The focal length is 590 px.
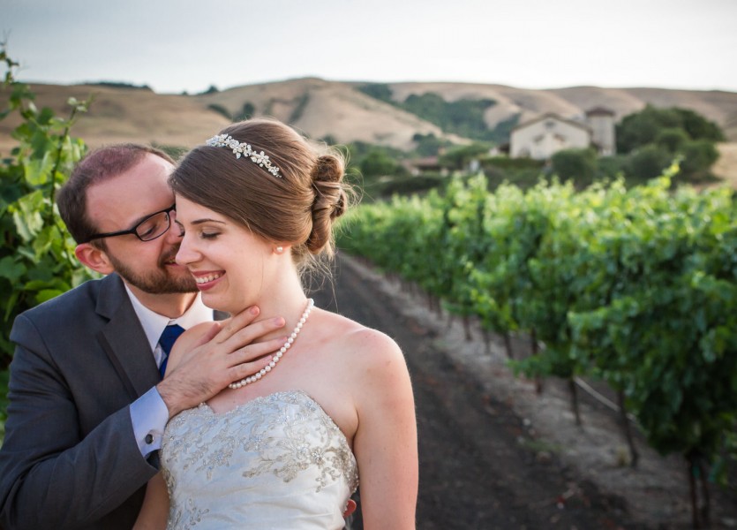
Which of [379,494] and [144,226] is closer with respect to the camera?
[379,494]

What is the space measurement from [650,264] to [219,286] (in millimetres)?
4274

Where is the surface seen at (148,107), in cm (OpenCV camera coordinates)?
(-902, -647, 2419)

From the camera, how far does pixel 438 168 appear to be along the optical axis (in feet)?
244

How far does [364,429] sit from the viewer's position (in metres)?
1.70

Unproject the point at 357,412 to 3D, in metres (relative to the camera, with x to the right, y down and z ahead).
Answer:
(-0.03, 0.43, 1.71)

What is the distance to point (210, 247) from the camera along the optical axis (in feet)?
5.64

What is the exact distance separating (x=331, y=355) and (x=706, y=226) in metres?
4.13

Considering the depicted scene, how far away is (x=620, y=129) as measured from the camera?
66938 mm

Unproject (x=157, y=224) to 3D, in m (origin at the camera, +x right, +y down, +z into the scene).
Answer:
(-0.76, -0.14, 2.11)

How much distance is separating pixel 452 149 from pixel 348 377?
75118 mm

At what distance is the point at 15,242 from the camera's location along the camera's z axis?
3.06m

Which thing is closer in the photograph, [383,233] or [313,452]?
[313,452]

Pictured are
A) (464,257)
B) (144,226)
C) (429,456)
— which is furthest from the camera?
(464,257)

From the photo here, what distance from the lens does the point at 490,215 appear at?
9.95 meters

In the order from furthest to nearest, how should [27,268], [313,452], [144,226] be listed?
[27,268] → [144,226] → [313,452]

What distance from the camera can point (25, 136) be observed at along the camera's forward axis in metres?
3.27

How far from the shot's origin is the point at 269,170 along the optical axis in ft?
5.80

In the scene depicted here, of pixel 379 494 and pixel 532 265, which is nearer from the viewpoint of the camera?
pixel 379 494

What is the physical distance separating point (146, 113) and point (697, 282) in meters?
22.6

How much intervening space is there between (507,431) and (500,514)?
2029 mm

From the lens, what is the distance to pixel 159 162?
85.3 inches

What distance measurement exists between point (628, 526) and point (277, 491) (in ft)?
14.3
